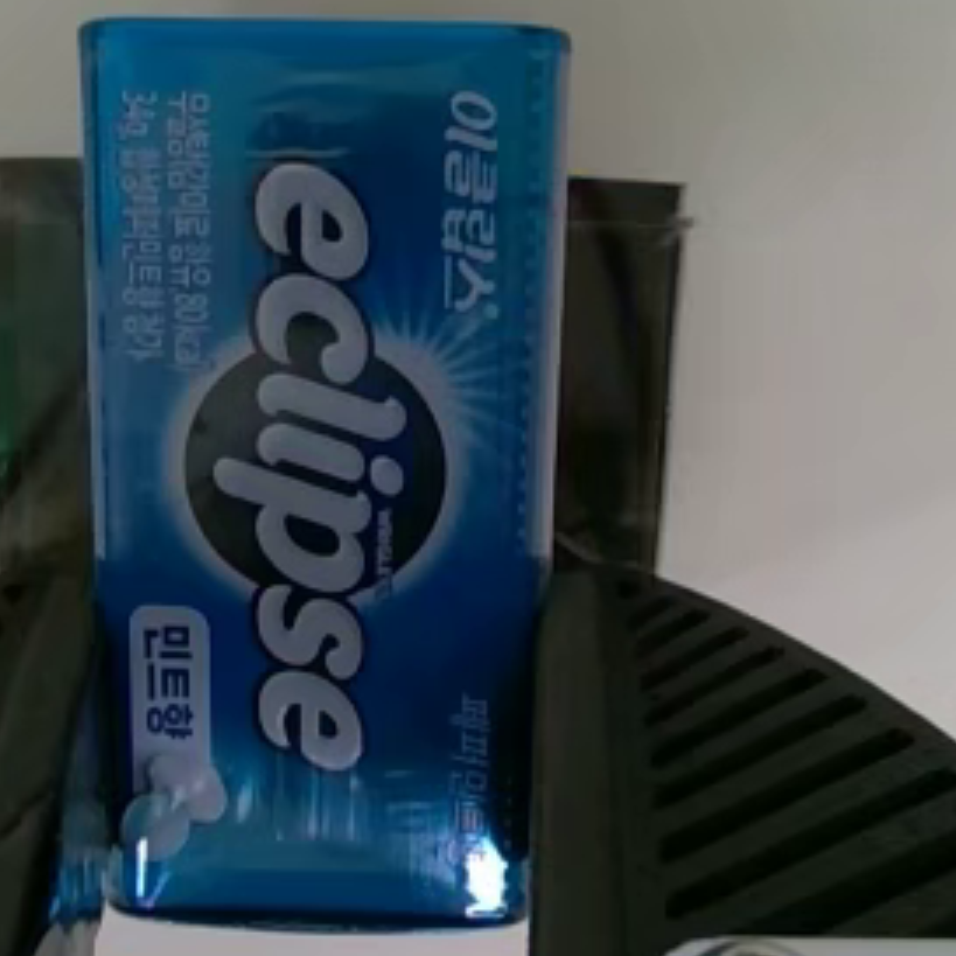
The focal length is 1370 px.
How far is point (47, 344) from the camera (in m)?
0.135
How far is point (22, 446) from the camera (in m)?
0.137
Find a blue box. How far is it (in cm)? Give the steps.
Position in the image: (323, 204)
Edge pixels: (323, 22), (323, 922)
Apparent size = 922 - 22 = 900 px
Physical size ≈ 7.4 cm
Distance from the camera = focal length · physical size / apparent size = 1370 · 7.4 / 900 = 11.3 cm
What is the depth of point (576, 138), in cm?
13.3
